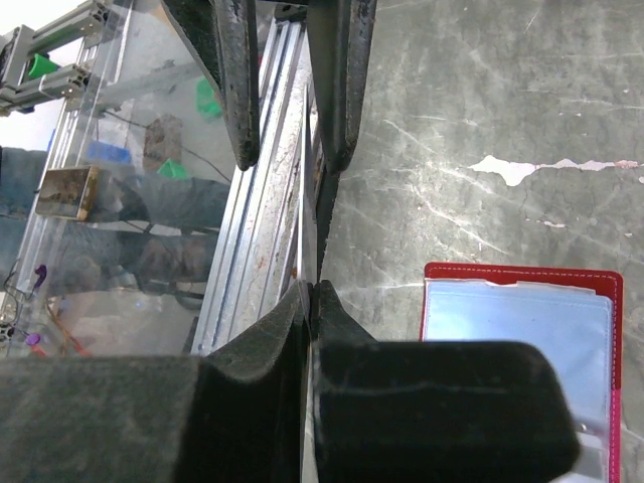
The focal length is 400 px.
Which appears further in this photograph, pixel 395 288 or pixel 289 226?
pixel 289 226

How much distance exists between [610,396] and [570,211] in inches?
3.86

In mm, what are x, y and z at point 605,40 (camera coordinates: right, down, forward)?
(164, -118, 233)

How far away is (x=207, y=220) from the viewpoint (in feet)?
1.33

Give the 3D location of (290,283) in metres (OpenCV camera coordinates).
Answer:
(-0.033, 0.038, 0.335)

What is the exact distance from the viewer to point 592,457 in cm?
18.5

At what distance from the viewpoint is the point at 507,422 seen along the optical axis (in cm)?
3.0

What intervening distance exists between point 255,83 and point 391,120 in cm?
22.8

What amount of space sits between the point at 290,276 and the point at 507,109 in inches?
8.09

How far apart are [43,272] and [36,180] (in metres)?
0.20

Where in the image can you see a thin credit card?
(304, 181)

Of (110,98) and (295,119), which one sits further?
(110,98)

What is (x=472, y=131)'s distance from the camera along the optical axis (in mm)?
266

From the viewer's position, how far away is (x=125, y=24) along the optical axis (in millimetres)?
627

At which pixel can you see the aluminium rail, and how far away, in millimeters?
(253, 253), 350 millimeters

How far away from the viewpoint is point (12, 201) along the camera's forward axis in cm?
73.4

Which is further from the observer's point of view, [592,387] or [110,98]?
[110,98]

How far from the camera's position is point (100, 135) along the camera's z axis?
588 mm

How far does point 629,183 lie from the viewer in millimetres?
211
